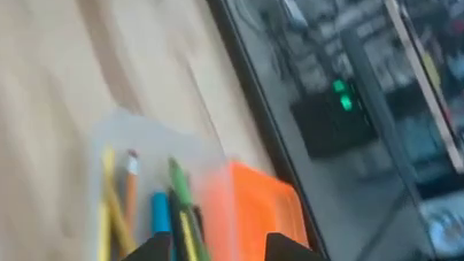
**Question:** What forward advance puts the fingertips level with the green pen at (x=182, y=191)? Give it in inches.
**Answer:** 7.5 inches.

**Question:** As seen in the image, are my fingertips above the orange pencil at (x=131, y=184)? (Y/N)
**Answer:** N.

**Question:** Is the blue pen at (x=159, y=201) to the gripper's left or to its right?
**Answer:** Left.

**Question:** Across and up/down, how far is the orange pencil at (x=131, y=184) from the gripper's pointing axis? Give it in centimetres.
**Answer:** Left by 5.1 centimetres; down by 4.4 centimetres.

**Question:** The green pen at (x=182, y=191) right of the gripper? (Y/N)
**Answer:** N.

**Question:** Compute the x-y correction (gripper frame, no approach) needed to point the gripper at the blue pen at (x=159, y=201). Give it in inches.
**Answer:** Left by 1.2 inches; down by 2.3 inches.

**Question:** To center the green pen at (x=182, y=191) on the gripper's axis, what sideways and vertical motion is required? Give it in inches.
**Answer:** Left by 0.5 inches; down by 2.3 inches.

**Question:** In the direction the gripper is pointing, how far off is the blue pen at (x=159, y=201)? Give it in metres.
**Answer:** 0.169 metres.

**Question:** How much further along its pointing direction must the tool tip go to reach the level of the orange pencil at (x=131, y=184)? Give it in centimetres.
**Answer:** 16.8 centimetres.

